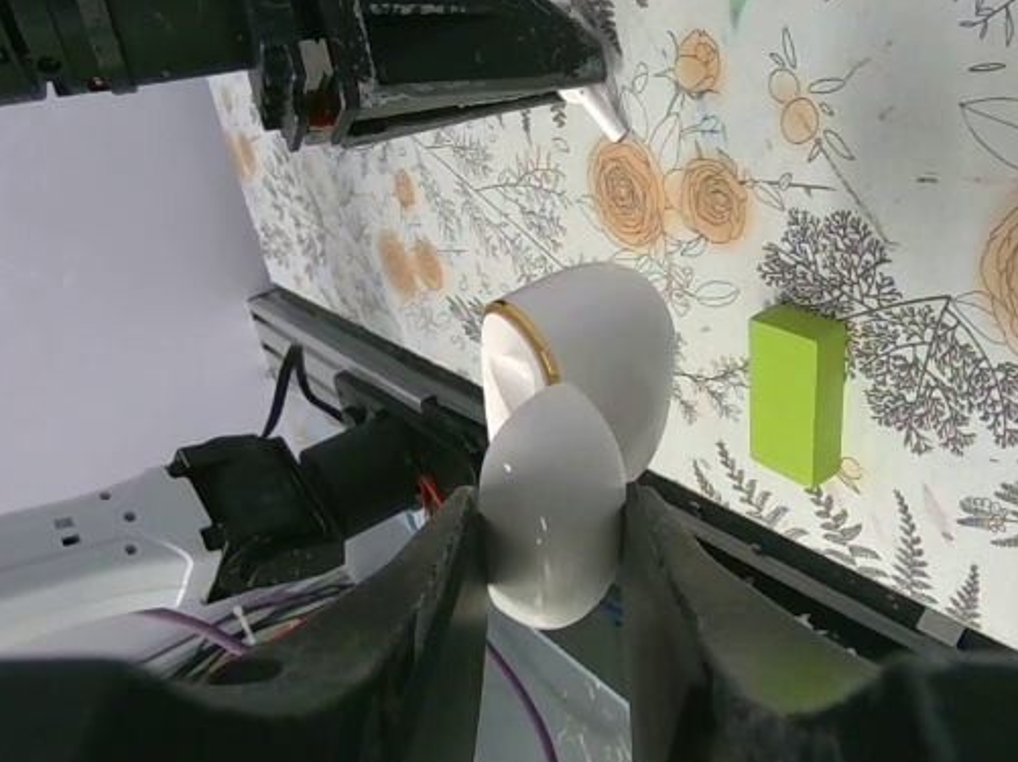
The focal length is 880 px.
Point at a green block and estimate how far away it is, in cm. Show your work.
Position in the image: (799, 344)
Endpoints: (798, 309), (798, 482)
Size in pixels = 482 - 309 = 173 px
Real size: about 5.2 cm
Distance from the camera = focal length * real size / size in pixels = 880 * 5.2 / 173 = 26.5 cm
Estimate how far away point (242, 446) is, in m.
0.499
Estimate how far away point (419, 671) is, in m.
0.077
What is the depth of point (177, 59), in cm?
23.3
